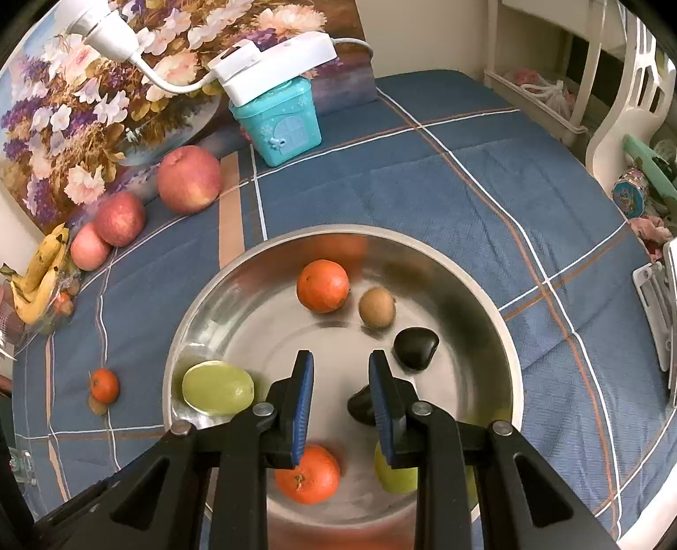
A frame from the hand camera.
The surface at 225,163 is how far from the camera?
Answer: From the lens, the surface at 225,163 is about 31.1 centimeters away.
Compute the depth of the bowl @ 467,331 in camera coordinates.
Answer: Measured from the camera, the bowl @ 467,331 is 15.3 centimeters away.
Quick one: depth of the surface at 307,242?
Answer: In camera coordinates, the surface at 307,242 has a depth of 18.9 centimeters.
I need to know if the green fruit @ 218,387 is closer than 10 centimeters to the camera. (Y/N)
Answer: N
In this picture, how far from the camera is the teal house-shaped box @ 277,122?
Answer: The estimated depth of the teal house-shaped box @ 277,122 from the camera is 23.6 centimeters.
